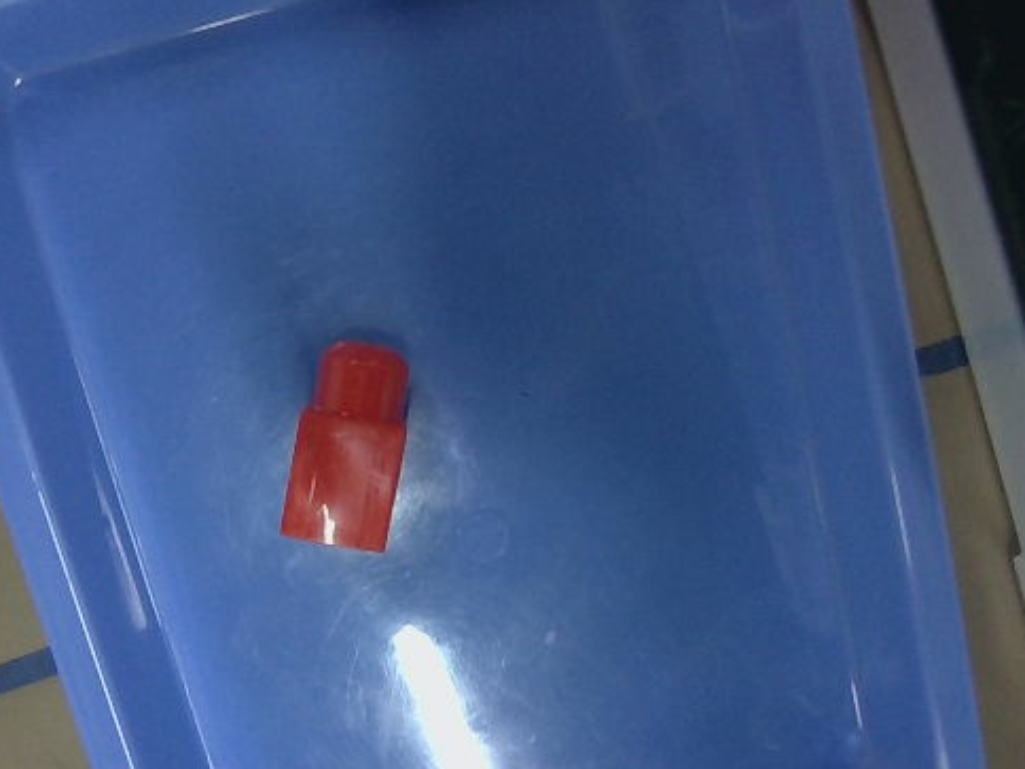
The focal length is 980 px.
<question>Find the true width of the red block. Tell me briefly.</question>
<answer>Width-wise, the red block comes in at 3.1 centimeters.</answer>
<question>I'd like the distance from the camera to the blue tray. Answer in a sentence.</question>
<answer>The distance from the camera to the blue tray comes out to 29.5 centimeters.</answer>
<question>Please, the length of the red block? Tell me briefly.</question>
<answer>End to end, the red block spans about 6.0 centimeters.</answer>
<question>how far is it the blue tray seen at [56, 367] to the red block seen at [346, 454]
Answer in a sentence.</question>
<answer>From the blue tray to the red block it is 9.4 centimeters.</answer>
